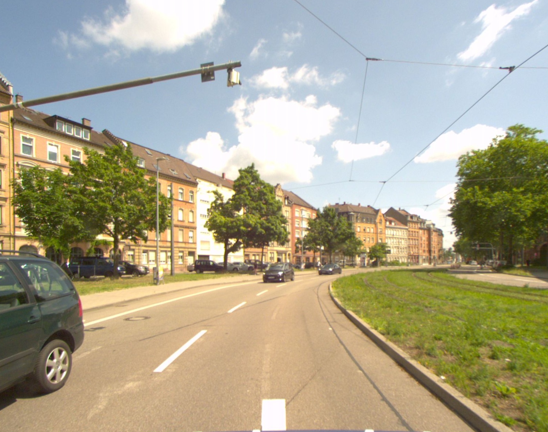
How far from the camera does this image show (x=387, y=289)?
17490 mm

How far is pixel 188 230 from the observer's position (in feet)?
178

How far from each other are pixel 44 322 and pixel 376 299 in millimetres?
11173

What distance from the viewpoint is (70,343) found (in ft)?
13.7

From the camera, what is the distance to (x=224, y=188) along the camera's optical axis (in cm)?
6656

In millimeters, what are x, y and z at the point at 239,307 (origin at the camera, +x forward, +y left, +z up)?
(12245, 1349, -3490)

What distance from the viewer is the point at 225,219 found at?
35293mm

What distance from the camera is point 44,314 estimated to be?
3846 mm

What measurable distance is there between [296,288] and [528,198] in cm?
3094

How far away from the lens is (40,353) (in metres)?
3.54

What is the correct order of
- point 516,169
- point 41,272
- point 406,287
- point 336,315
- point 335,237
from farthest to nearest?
point 335,237
point 516,169
point 406,287
point 336,315
point 41,272

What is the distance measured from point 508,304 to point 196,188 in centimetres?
5080

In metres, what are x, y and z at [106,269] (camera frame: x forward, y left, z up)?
(27.49, 14.44, -4.62)

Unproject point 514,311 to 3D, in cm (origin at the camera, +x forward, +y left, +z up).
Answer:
(997, -705, -286)

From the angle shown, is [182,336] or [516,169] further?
[516,169]

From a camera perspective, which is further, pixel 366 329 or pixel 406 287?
pixel 406 287

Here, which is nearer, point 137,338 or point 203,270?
point 137,338

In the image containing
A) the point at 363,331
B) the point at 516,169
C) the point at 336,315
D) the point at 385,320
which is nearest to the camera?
the point at 363,331

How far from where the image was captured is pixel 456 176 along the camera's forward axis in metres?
43.6

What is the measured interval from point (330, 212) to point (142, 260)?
32732 millimetres

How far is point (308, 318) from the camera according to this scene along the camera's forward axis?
31.3 ft

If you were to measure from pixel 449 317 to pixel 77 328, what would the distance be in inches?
350

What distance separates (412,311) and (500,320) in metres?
2.15
